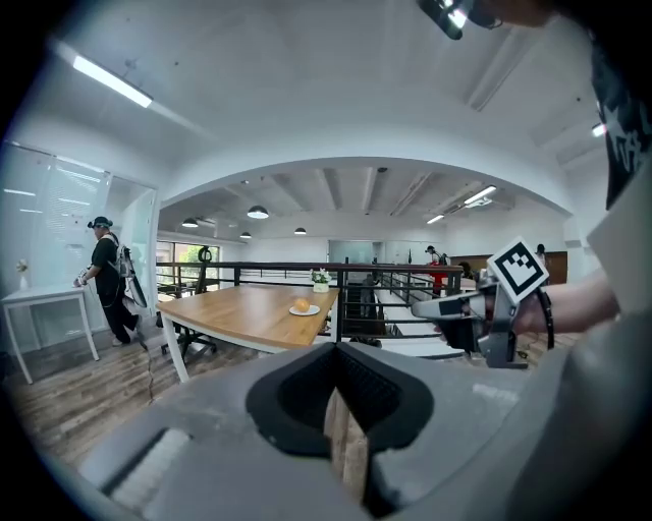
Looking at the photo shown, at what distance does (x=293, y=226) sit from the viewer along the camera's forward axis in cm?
558.3

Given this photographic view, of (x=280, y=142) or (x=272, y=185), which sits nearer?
(x=280, y=142)

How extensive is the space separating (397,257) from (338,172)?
3482 mm

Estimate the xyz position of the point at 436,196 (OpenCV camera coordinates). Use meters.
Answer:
(3.323, -1.996, 3.922)

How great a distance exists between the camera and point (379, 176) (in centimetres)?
354.9

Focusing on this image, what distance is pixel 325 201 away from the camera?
5.01 meters

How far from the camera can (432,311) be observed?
169mm

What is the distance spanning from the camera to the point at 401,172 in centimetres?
321.3

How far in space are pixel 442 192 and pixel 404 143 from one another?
3579 millimetres

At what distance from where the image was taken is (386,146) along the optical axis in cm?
125.8

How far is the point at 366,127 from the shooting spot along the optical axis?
128.4 cm

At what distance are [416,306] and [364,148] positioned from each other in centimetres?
164.7

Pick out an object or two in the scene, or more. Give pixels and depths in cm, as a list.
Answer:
- food (302, 304): 67.5 cm

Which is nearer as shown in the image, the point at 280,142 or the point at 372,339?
the point at 372,339

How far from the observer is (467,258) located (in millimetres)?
3914

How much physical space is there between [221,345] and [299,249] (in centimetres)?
424.2

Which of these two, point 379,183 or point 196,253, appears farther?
point 196,253

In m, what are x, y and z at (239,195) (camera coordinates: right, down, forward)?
(-2.583, -1.950, 3.960)
